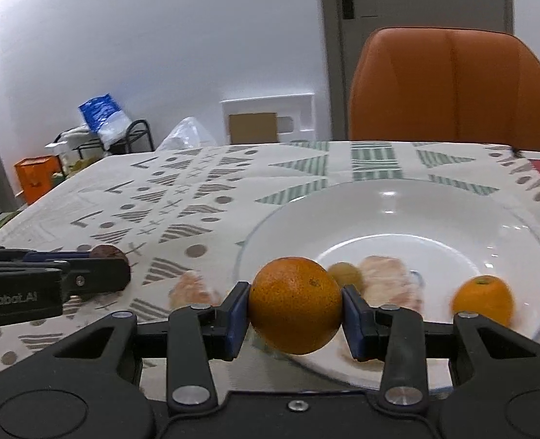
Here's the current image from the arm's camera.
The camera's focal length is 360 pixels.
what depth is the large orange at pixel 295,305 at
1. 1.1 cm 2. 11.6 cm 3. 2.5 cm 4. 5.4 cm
2.

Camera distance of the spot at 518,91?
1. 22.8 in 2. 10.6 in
1.

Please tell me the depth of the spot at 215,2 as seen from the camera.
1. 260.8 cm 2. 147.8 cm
2.

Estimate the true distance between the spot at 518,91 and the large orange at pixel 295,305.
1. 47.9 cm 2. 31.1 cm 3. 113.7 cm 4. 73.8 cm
4.

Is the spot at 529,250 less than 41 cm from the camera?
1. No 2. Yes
2.

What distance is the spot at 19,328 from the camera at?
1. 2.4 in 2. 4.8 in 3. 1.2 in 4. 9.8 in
4.

